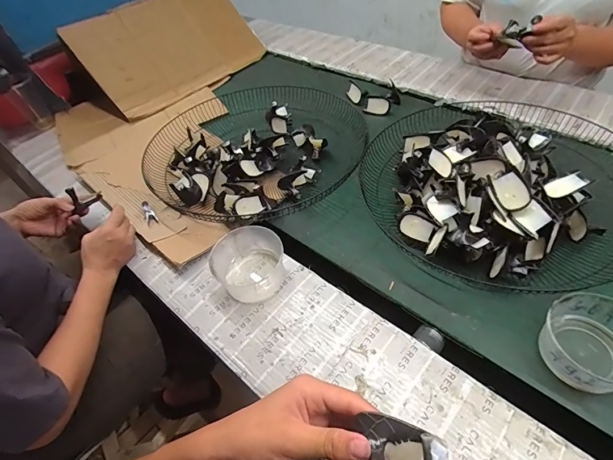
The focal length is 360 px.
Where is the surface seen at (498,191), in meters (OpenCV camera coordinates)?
(0.297, -0.059, 0.553)

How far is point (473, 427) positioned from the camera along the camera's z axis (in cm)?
43.0

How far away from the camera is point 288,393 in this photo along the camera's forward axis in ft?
0.99

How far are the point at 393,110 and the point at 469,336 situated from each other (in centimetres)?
62.0

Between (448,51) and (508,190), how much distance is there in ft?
4.45

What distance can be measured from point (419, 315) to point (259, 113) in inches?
27.68

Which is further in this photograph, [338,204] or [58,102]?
[58,102]

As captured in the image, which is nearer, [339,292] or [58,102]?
[339,292]

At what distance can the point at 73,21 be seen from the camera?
1086 mm

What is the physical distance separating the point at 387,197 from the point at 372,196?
0.04 meters

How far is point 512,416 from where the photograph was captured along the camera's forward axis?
434 mm

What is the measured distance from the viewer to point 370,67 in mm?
1117

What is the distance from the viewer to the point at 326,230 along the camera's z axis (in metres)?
0.69

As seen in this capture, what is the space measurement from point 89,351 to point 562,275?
773 millimetres

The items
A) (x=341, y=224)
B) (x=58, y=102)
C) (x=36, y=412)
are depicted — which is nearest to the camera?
(x=36, y=412)

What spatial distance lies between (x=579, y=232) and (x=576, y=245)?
2.1cm

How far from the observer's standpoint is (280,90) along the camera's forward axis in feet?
3.17

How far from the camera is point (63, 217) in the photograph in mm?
727

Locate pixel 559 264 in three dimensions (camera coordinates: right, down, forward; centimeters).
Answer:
(40.8, 5.6, 57.6)

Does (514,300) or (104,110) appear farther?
(104,110)

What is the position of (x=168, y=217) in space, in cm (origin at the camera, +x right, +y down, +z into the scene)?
(-28.2, -2.6, 73.2)

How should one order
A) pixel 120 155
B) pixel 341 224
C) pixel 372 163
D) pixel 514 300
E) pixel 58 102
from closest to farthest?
pixel 514 300 → pixel 341 224 → pixel 372 163 → pixel 120 155 → pixel 58 102

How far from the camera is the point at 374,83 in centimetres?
103.7
